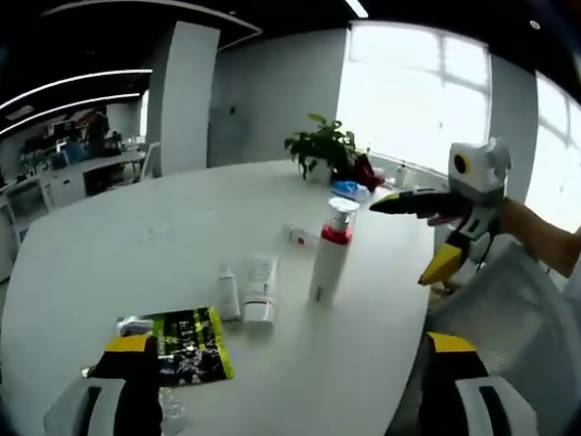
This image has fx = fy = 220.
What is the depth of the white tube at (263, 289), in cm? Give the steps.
Physical span ≈ 4.1 cm
Opposite edges: (247, 288), (275, 290)
Span in the image = √((275 - 247)² + (290 - 288)²) = 28 px
Depth = focal length · physical span / span in the image = 220 · 4.1 / 28 = 32.2 cm
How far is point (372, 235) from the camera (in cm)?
59.0
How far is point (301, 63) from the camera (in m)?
2.156
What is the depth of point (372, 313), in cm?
32.3
